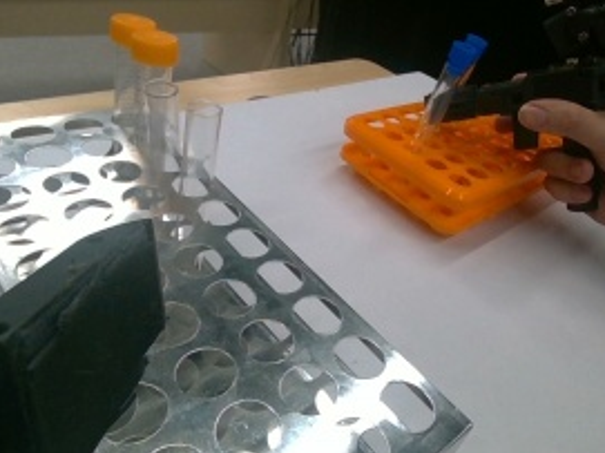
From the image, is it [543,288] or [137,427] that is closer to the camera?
[137,427]

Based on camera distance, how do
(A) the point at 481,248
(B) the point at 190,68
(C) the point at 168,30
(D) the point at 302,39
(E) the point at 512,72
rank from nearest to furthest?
(A) the point at 481,248 < (E) the point at 512,72 < (C) the point at 168,30 < (D) the point at 302,39 < (B) the point at 190,68

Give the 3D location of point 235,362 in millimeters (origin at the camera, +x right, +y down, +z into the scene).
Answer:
(-21, 44, 160)

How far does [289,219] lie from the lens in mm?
349

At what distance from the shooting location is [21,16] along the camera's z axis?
4.478ft

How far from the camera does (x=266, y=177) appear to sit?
1.274 ft

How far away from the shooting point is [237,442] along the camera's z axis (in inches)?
5.46

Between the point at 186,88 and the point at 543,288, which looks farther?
the point at 186,88

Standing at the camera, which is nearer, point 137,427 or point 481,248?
point 137,427

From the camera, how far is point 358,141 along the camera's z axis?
14.93 inches

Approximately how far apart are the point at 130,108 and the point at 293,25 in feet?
5.65

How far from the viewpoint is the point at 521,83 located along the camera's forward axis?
0.33m

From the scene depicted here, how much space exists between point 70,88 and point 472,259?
1921 millimetres

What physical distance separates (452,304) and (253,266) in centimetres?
16.2

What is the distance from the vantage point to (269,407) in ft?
0.49

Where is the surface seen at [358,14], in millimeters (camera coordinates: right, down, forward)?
(170, -636, 1442)

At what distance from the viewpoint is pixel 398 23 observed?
1.42 metres

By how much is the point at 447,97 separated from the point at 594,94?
0.10 m

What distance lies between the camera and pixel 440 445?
0.15 meters

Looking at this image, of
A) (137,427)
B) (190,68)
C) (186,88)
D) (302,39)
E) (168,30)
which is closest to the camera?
(137,427)

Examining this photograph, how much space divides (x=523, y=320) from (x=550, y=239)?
4.38 inches

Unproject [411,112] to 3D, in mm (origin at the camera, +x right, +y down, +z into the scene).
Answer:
(99, -102, 427)
